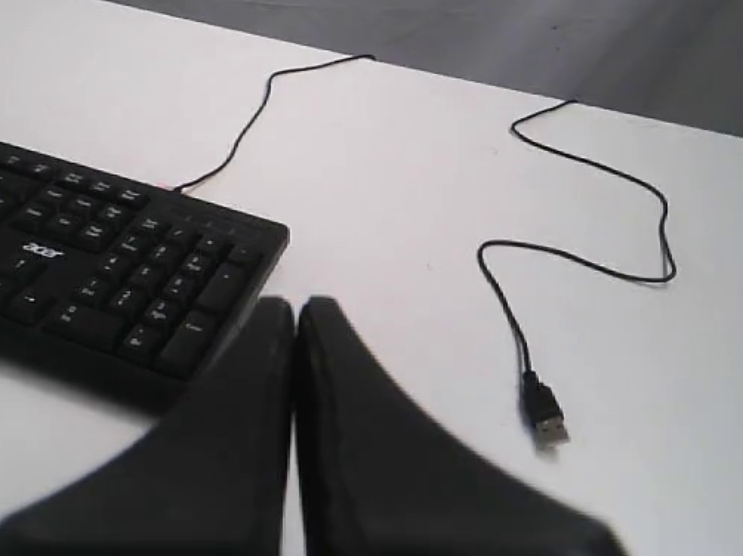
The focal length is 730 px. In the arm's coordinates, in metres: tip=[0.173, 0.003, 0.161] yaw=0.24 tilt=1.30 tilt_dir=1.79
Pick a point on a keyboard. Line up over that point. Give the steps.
Keyboard: at (111, 283)
Where the gripper would land: below the picture
Offset right in the picture ≈ -0.073 m
Offset up in the picture ≈ 0.195 m
Picture right, in the arm's axes = (cos(yaw), sin(yaw)) = (cos(0.24), sin(0.24)) = (0.971, 0.238)
Picture up, in the arm's axes = (-sin(yaw), cos(yaw)) = (-0.238, 0.971)
Move = offset right × picture right + offset up × picture up = -0.073 × (0.971, 0.238) + 0.195 × (-0.238, 0.971) = (-0.117, 0.172) m
Goal = tip + move = (0.173, 0.003) + (-0.117, 0.172) = (0.056, 0.175) m
Length of the move = √((-0.117)² + 0.172²) = 0.208 m
Lined up already (within 0.02 m)? 0.208 ≥ 0.02, so no
